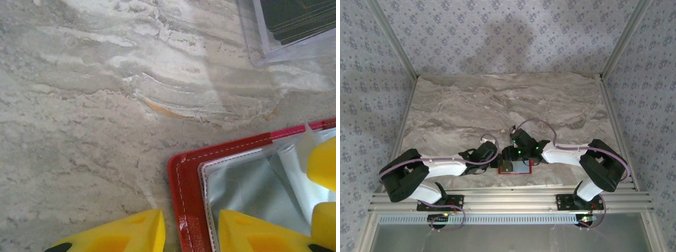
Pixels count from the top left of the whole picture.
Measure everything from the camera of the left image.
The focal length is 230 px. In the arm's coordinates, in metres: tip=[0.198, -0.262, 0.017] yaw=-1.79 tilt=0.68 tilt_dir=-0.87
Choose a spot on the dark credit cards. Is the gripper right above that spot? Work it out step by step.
Dark credit cards: pixel (303, 14)
Going straight down, the gripper lands at: (188, 222)
Offset right in the picture: about 0.048 m
Offset up in the picture: about 0.092 m
Picture right, in the arm's axes = (cos(yaw), sin(yaw)) = (cos(-1.79), sin(-1.79)) = (-0.217, -0.976)
Picture up, in the arm's axes = (-sin(yaw), cos(yaw)) = (0.976, -0.217)
Move = offset right * picture right + offset up * picture up = 0.048 * (-0.217, -0.976) + 0.092 * (0.976, -0.217) = (0.079, -0.067) m
Target = tip + move = (0.198, -0.262) + (0.079, -0.067) = (0.277, -0.329) m
Length of the move = sqrt(0.079^2 + (-0.067)^2) = 0.104 m
Lined up (within 0.02 m)? 0.104 >= 0.02, so no
